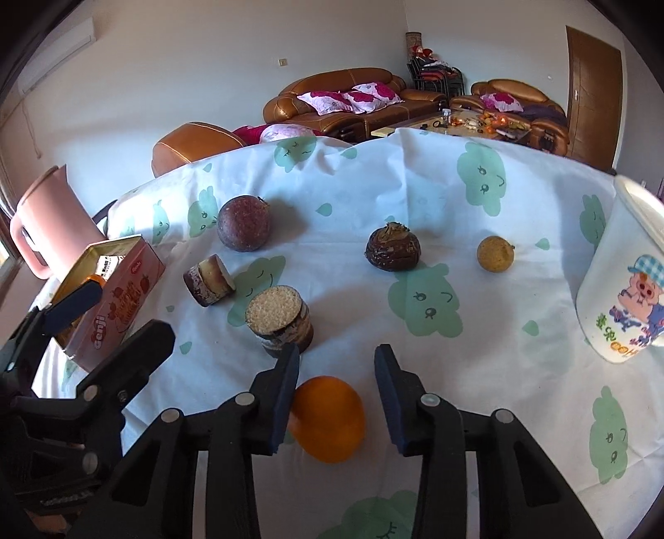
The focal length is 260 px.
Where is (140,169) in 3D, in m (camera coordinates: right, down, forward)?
(-1.717, -1.021, 1.579)

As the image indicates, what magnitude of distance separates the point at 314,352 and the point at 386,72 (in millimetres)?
3745

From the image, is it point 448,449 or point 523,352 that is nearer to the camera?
point 448,449

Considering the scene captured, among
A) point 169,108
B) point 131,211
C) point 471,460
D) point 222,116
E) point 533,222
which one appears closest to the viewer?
point 471,460

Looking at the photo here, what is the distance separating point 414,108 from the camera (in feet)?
7.054

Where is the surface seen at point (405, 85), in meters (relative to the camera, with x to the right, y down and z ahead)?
(0.975, -2.788, 2.643)

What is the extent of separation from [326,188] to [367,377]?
15.3 cm

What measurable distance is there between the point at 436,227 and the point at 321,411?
0.526 ft

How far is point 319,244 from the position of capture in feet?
0.687

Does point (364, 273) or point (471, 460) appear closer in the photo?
point (471, 460)

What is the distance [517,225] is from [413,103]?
3029mm

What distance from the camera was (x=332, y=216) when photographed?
0.698 ft

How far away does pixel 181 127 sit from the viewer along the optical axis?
1.013m

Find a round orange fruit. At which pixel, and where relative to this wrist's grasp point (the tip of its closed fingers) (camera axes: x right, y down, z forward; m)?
(329, 419), offset (-0.004, 0.018, -0.035)

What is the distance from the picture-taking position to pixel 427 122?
1.413m

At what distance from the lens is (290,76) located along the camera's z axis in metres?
2.008

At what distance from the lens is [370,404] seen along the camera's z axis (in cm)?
11.9

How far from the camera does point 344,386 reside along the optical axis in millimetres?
103
